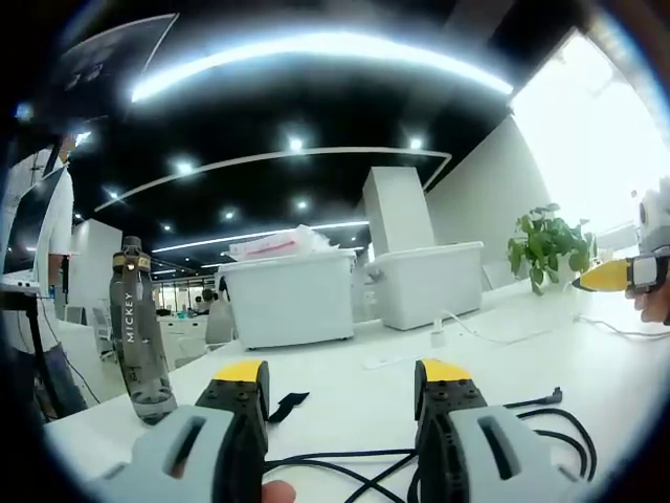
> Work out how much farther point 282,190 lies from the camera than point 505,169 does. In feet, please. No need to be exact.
About 5 ft further away.
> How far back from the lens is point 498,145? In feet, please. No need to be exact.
Point 498,145 sits about 7 ft away.
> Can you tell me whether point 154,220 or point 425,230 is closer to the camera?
Point 425,230 is in front.
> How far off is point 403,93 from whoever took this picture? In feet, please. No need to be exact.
Approximately 6 ft.
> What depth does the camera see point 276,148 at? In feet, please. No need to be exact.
Point 276,148 sits about 9 ft away.
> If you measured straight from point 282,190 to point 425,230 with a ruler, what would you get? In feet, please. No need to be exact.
I get 8 ft.
